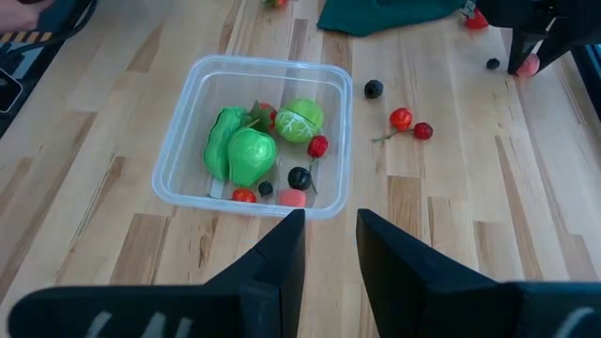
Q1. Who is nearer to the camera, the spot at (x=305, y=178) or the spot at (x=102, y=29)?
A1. spot at (x=305, y=178)

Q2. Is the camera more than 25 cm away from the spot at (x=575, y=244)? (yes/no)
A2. Yes.

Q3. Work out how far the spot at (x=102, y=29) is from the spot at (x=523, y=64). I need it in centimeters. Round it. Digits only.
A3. 60

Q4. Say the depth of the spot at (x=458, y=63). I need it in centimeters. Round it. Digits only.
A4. 43

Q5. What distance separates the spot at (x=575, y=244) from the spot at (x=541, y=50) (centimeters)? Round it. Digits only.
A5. 24

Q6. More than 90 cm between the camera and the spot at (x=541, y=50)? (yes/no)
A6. No.

